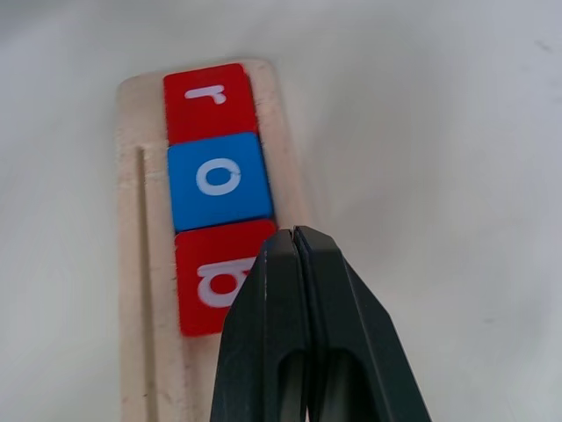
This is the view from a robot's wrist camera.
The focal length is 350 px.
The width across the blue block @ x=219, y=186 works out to 1.2 inches.
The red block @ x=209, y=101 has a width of 1.3 inches.
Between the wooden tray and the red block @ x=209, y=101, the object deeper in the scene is the red block.
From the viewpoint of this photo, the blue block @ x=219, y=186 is 4.4 inches away.
